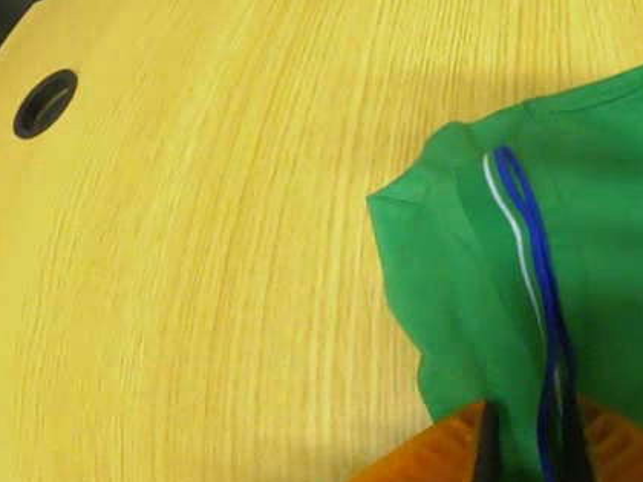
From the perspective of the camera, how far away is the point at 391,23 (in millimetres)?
214

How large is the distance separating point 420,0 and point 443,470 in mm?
225

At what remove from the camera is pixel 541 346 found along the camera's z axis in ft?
0.470

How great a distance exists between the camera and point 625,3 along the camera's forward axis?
169 millimetres

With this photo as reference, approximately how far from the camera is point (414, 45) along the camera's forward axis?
0.206 meters

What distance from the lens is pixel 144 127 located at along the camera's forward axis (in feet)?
0.851

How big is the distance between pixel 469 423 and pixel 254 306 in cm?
10.2

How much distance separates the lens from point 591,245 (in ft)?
0.477

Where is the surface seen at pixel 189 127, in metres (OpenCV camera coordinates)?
(-0.072, -0.062, 0.245)

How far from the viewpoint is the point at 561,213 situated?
153 mm

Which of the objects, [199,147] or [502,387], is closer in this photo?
[502,387]

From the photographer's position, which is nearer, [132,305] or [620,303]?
[620,303]

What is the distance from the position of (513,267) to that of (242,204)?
12.1 cm

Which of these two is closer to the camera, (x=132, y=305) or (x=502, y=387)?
(x=502, y=387)

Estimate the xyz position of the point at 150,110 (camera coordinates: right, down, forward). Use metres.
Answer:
(-0.102, -0.076, 0.261)

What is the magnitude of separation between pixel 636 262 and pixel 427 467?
10.1 centimetres

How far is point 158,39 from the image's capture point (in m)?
0.280

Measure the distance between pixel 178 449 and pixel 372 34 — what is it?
0.237 meters

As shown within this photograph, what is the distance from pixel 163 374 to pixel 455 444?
0.468ft

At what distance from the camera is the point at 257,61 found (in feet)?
0.785

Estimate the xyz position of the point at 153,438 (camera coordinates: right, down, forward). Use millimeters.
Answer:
(-89, 105, 210)
